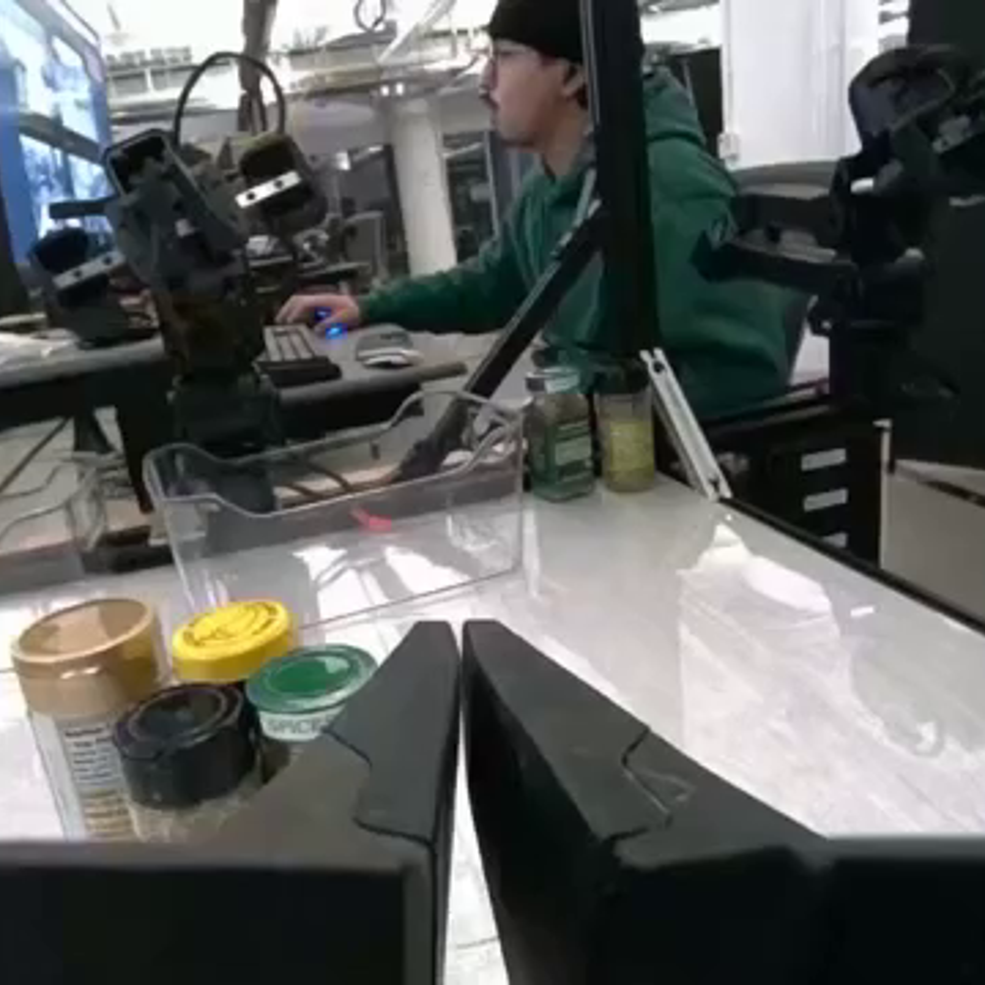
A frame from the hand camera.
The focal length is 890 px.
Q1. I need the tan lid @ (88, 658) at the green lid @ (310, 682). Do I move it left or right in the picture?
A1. Right

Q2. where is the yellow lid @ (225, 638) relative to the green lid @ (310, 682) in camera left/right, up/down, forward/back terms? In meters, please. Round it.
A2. Left 0.04 metres, up 0.01 metres, forward 0.04 metres

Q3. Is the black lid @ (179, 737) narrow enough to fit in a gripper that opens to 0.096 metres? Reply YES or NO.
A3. YES

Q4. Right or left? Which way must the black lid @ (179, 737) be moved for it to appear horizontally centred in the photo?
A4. Right

